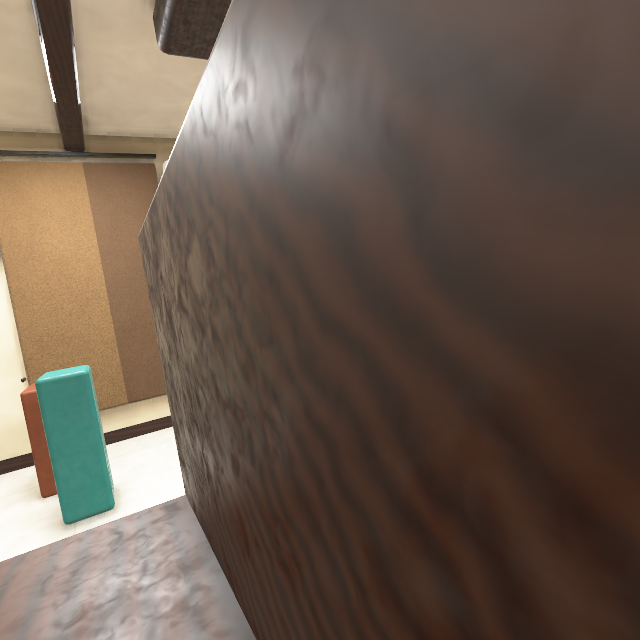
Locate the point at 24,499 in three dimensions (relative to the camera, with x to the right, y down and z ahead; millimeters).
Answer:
(-2129, 1293, 2908)

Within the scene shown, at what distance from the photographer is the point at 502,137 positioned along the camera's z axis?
0.085 metres

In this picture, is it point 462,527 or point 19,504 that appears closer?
point 462,527

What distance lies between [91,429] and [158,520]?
215.6 centimetres

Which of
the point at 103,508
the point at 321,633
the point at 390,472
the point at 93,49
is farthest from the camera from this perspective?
the point at 93,49

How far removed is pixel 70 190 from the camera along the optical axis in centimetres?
372.8

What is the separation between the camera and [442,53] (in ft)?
0.310

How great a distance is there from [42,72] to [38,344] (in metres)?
2.175

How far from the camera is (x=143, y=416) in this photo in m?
4.080

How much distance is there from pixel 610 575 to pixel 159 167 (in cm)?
473.7

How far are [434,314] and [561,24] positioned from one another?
65 mm

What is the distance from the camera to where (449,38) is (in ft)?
0.302

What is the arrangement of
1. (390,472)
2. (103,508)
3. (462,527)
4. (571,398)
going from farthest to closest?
(103,508) > (390,472) > (462,527) > (571,398)

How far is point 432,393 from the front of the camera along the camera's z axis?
117 millimetres

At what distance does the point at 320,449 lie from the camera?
0.627 ft

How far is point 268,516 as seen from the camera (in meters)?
0.287

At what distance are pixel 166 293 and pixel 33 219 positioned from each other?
12.975 feet

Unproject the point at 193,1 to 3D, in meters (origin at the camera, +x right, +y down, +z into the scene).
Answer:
(-0.642, -1.616, 2.048)

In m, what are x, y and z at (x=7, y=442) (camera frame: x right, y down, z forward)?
(-2.754, 1.080, 3.557)

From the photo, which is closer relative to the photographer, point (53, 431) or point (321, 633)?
point (321, 633)

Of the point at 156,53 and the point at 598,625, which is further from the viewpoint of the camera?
the point at 156,53

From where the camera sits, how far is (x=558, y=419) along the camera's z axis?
8.5 cm

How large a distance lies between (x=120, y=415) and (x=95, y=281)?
4.350 ft
